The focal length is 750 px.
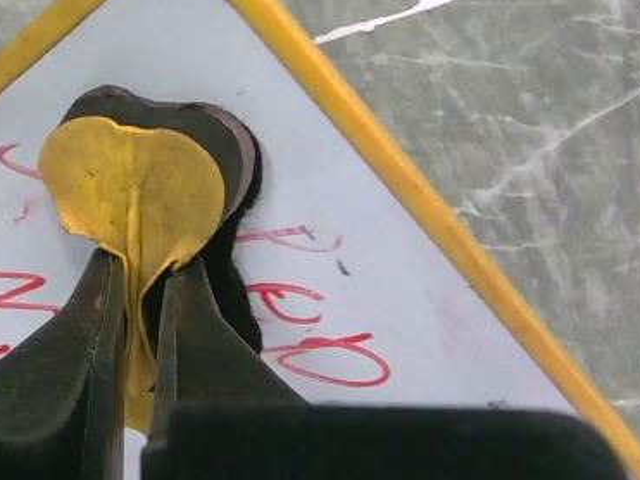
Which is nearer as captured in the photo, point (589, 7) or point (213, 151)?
point (213, 151)

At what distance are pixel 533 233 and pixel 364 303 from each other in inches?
8.84

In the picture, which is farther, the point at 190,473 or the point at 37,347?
the point at 37,347

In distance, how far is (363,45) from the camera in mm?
342

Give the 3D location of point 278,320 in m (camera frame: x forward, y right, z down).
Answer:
(0.169, -0.010, 0.018)

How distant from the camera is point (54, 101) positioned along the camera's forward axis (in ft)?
0.441

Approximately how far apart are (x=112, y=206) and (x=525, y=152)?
0.279m

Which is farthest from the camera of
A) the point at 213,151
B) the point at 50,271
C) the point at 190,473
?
the point at 50,271

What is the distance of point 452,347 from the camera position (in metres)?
0.177

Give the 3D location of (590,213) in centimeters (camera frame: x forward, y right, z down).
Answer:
(38.2, 12.5, -1.4)

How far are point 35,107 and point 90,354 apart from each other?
6.7cm

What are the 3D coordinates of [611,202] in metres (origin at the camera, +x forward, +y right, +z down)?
(0.386, 0.136, -0.019)

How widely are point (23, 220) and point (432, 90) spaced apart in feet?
0.782

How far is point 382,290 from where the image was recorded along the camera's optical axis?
0.540ft

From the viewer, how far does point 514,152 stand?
0.368 metres

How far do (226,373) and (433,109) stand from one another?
0.285m

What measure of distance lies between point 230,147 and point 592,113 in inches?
11.54

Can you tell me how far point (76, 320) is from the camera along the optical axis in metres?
0.099

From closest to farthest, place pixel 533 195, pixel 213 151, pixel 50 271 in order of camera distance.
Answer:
pixel 213 151 → pixel 50 271 → pixel 533 195

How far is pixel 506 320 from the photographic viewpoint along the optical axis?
173 millimetres

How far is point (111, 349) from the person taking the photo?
0.093 m

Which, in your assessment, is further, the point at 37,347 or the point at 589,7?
the point at 589,7

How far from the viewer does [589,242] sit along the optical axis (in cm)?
38.2
